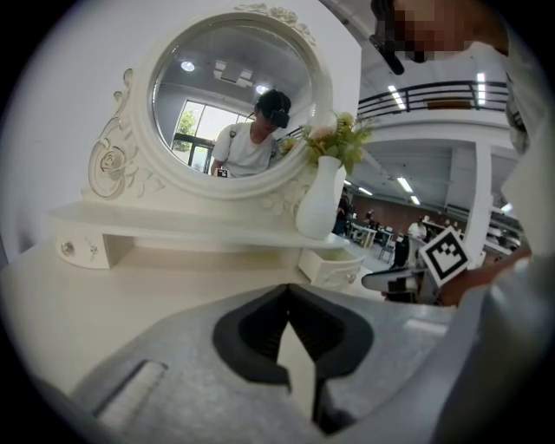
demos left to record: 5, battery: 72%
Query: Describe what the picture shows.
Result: A fisheye view over a gripper's dark jaws shows a cream dressing table with a round-framed mirror, a white vase of flowers and a drawer pulled out, with a person reflected in the mirror and a big open room behind.
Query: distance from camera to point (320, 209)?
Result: Around 0.311 meters.
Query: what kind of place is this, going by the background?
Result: a large indoor workspace
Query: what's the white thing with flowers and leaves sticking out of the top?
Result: a vase
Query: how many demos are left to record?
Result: 5 demos
